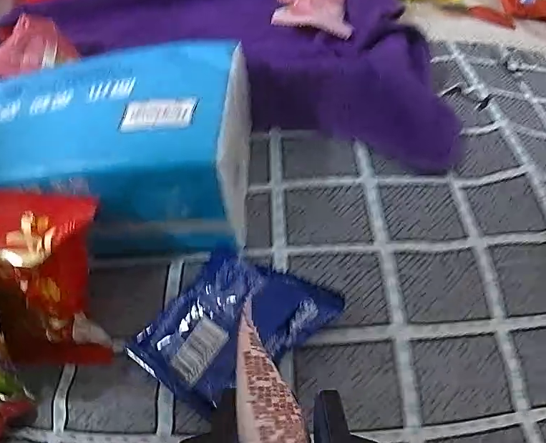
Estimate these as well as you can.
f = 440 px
(1) Given 10cm, is the point at (286,101) nearer the camera than that?
Solution: no
(2) What depth would a depth sensor at the camera report for the point at (343,422)?
Solution: It's about 9.2cm away.
(3) What depth would a depth sensor at the camera report for the point at (413,375)?
Solution: About 14.1cm.
(4) Estimate the true distance between the point at (49,439) and the point at (286,101).
Solution: Just about 18.8cm.
(5) camera distance: the point at (49,439) less than the point at (426,126)?
Solution: yes
(6) Between the point at (135,208) and the point at (370,414), which is nearer the lens?
Solution: The point at (370,414), by the look of it.
(7) How far are the point at (426,126) and the point at (135,208) from each other?
Solution: roughly 14.1cm
